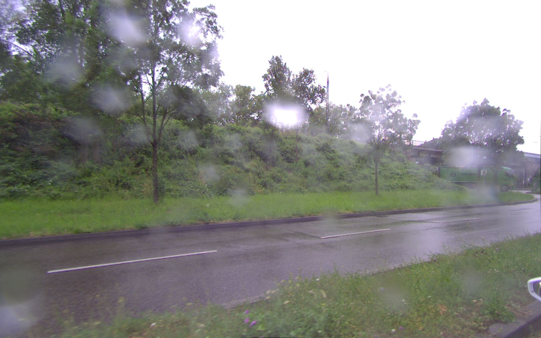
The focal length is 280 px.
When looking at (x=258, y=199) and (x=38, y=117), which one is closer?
(x=258, y=199)

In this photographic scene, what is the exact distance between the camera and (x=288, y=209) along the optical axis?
464 inches

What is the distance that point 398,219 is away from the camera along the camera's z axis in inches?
585

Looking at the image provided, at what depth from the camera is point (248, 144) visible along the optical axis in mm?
23807

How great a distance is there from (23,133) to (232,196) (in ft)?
42.0

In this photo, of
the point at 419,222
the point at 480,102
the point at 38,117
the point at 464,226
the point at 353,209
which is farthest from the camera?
the point at 480,102

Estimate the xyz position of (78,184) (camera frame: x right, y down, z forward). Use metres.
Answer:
(-9.83, 0.65, 14.08)

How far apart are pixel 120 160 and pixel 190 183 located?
14.9ft

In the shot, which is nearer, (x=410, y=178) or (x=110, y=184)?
(x=110, y=184)

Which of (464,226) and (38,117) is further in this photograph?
(38,117)

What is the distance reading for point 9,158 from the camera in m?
14.4

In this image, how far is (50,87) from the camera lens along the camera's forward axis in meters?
8.62

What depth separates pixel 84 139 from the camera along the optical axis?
52.4ft

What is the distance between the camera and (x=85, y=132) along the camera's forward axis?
52.5ft

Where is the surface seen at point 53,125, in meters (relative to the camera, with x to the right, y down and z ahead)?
(-13.52, -2.70, 17.10)

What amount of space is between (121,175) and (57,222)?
25.4 feet

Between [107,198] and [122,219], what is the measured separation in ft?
17.0

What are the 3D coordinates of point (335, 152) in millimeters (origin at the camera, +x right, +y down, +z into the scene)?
(6363, -1762, 28008)

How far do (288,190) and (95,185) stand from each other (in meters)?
10.8

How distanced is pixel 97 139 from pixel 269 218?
1306 cm

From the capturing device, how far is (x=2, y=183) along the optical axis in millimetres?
12802

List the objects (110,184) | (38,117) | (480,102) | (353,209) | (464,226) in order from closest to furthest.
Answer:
(464,226)
(353,209)
(110,184)
(38,117)
(480,102)

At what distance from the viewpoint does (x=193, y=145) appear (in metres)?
20.2
